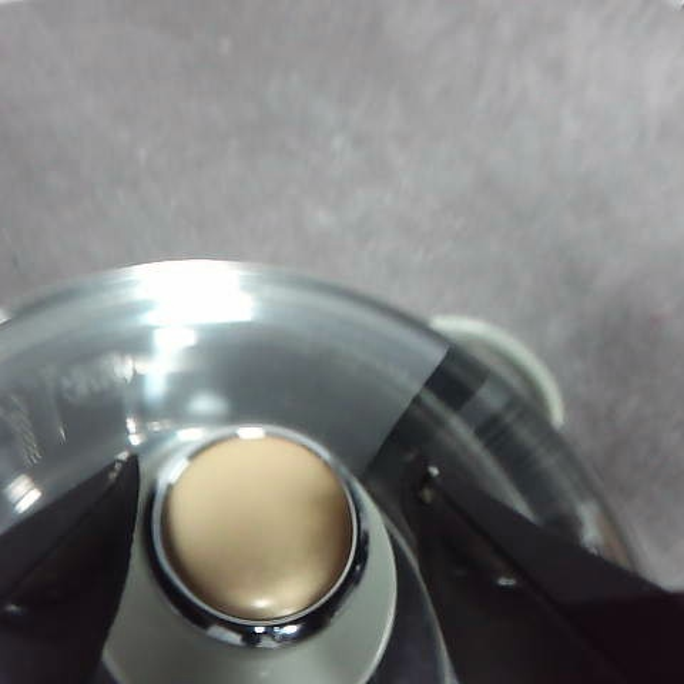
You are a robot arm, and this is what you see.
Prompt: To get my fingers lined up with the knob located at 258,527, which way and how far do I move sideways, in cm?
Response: Left: 0.3 centimetres.

